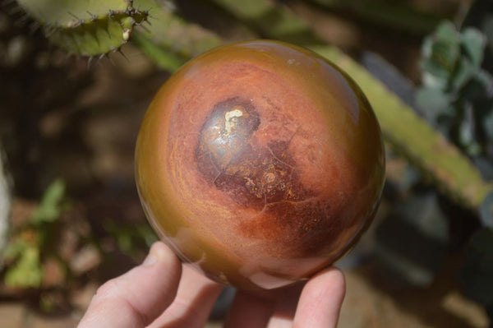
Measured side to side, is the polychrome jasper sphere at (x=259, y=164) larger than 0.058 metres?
yes
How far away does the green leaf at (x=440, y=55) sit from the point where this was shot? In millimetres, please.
406 millimetres
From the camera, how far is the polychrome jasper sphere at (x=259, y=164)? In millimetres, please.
276 millimetres
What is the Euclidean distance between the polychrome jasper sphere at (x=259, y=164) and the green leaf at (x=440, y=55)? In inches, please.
6.9 inches
